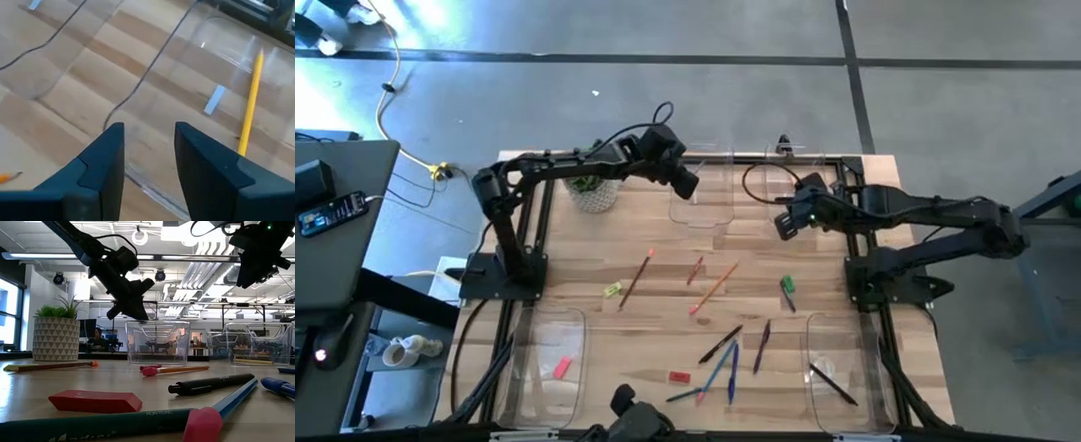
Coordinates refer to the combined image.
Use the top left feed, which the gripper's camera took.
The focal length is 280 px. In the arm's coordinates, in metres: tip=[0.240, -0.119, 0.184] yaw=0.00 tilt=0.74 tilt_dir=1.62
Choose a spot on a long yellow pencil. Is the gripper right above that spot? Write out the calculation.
Long yellow pencil: at (251, 103)
Spot straight below the gripper: (144, 174)
Error right in the image: about 0.127 m
Error up in the image: about 0.079 m
Image right, in the arm's axes = (cos(yaw), sin(yaw)) = (cos(0.00), sin(0.00)) = (1.000, 0.000)
Image up, in the arm's axes = (-sin(yaw), cos(yaw)) = (0.000, 1.000)
Move = error right * image right + error up * image up = 0.127 * (1.000, 0.000) + 0.079 * (0.000, 1.000) = (0.127, 0.079) m
New position = tip + move = (0.240, -0.119) + (0.127, 0.079) = (0.367, -0.040) m
Length of the move = sqrt(0.127^2 + 0.079^2) = 0.150 m
Lined up (within 0.02 m)? 0.150 >= 0.02, so no
